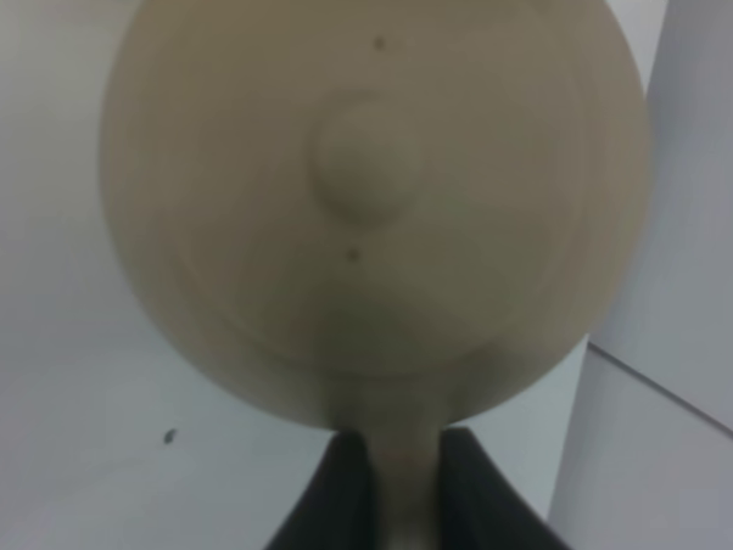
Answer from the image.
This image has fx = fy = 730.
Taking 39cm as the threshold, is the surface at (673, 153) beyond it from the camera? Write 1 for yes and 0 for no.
0

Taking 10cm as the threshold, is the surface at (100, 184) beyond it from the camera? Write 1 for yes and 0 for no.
1

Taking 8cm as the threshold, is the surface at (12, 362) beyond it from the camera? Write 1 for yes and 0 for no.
1

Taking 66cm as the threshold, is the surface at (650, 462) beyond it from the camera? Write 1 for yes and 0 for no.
0

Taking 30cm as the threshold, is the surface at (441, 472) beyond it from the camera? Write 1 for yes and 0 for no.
0

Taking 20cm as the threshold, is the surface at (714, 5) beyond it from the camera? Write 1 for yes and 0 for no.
1

